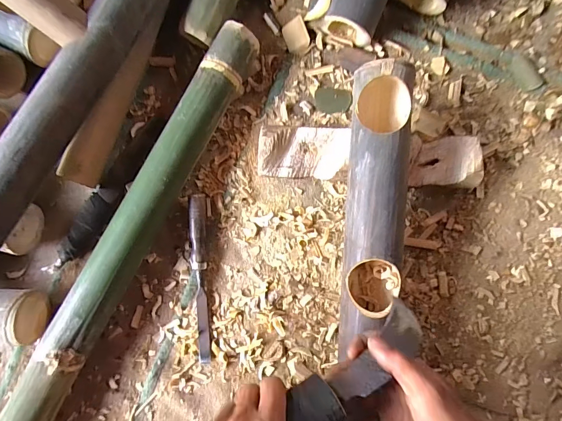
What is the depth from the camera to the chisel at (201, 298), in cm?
51.4
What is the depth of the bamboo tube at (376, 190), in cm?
44.0
